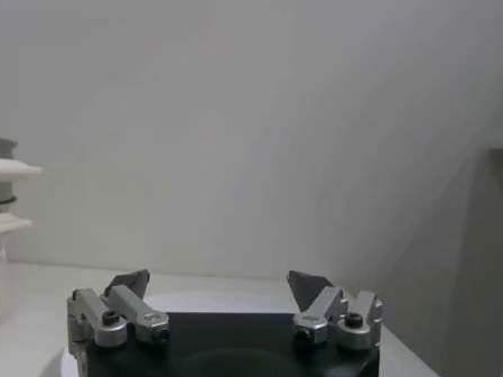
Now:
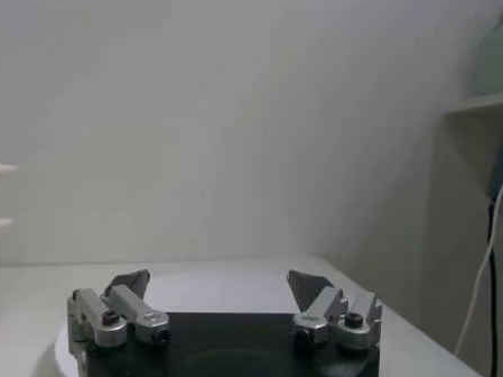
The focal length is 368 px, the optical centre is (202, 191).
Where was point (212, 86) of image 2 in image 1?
[244, 104]
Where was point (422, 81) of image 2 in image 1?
[466, 114]
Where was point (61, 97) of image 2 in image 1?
[94, 102]
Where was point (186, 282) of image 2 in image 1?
[201, 301]
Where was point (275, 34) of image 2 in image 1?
[313, 55]
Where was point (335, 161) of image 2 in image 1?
[366, 189]
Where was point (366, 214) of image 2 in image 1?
[395, 248]
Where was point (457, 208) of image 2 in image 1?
[496, 251]
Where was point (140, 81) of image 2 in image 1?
[173, 93]
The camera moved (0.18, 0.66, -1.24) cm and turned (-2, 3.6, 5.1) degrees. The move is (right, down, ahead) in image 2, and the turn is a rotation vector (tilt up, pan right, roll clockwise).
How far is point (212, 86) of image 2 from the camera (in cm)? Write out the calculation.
Same point in image 1: (244, 104)
Lens distortion: small
Corrected for the turn = (244, 104) rotated by (2, -3.6, -5.1) degrees = (213, 88)
Shift in y = 88 - 86 = 2 px, too small to triangulate
Depth ≈ 69.7 cm
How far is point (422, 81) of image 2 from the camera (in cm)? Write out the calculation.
Same point in image 1: (466, 114)
Lens distortion: small
Corrected for the turn = (466, 114) rotated by (2, -3.6, -5.1) degrees = (427, 82)
Shift in x = 427 - 422 = 5 px, too small to triangulate
Depth ≈ 73.1 cm
